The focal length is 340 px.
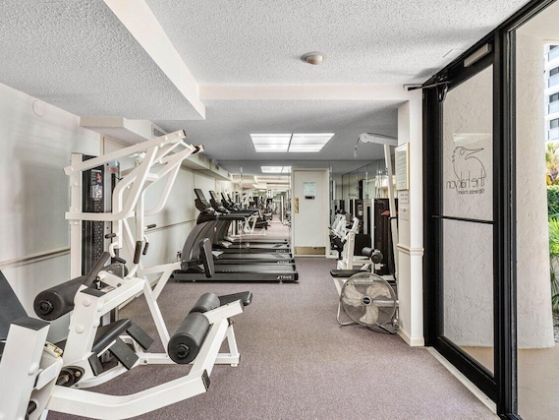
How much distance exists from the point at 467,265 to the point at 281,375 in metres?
1.72

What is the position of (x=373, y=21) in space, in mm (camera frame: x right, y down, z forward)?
(555, -1114, 2019)

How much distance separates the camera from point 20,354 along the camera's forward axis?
1189 millimetres

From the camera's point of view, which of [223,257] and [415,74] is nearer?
[415,74]

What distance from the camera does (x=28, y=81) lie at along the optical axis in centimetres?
230

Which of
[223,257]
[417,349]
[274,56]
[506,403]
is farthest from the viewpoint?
[223,257]

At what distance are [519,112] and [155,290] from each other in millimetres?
3206

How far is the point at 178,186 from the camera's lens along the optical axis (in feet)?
20.8

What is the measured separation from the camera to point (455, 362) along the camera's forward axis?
8.71 feet

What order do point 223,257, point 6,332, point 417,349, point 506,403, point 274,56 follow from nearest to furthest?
point 6,332 < point 506,403 < point 274,56 < point 417,349 < point 223,257

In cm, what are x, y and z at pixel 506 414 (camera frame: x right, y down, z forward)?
(134, 121, 205)

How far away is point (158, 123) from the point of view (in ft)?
13.0

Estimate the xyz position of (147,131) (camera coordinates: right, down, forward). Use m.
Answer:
(-1.53, -0.91, 3.88)

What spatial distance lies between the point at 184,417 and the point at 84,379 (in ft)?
2.01

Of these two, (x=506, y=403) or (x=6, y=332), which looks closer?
(x=6, y=332)

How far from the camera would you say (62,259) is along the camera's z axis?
10.1 ft

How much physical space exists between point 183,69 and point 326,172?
5.56 meters

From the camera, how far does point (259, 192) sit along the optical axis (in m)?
18.3

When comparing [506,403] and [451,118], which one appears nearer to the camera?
[506,403]

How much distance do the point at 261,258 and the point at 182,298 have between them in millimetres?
2338

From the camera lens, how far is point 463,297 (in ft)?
9.35

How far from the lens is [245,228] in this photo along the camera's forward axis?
1047 centimetres

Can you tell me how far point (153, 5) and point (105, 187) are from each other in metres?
1.61
